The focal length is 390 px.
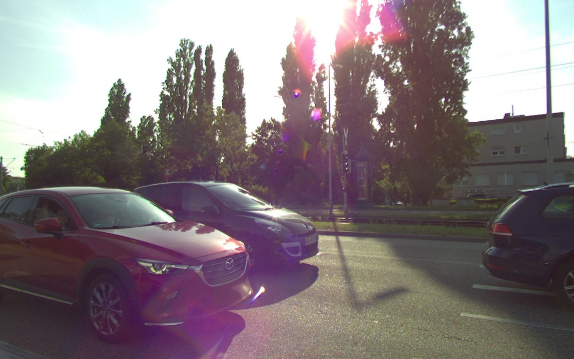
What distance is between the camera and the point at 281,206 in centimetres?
791

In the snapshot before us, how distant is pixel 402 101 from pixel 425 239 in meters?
29.9

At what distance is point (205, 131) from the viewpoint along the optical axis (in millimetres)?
44129

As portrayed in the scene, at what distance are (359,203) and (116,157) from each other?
30.3 m

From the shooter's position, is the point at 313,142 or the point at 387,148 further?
the point at 313,142

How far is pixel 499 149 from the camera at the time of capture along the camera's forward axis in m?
58.3

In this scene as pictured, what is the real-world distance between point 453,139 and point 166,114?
5323 centimetres

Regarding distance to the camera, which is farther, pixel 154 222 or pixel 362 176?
pixel 362 176

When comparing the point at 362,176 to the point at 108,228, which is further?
the point at 362,176

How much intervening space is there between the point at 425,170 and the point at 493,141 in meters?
27.5

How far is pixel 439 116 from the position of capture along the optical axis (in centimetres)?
3738

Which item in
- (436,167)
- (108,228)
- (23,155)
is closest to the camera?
(108,228)

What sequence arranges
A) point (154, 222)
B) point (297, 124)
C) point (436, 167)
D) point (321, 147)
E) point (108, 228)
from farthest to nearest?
point (321, 147) > point (297, 124) > point (436, 167) > point (108, 228) > point (154, 222)

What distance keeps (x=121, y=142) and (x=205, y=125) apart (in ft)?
68.6

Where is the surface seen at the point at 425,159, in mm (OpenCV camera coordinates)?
(13355, -1914, 38200)

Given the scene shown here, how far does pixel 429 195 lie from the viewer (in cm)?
4090

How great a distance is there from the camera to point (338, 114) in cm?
4667

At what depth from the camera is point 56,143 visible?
59.1 metres

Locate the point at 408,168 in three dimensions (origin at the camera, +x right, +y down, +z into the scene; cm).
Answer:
(1175, -104, 3814)

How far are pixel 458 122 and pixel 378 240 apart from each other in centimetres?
2975

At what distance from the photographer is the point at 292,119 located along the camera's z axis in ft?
165

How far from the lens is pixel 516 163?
2196 inches

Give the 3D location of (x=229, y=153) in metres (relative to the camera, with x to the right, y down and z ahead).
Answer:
(-6.40, -2.83, 42.52)
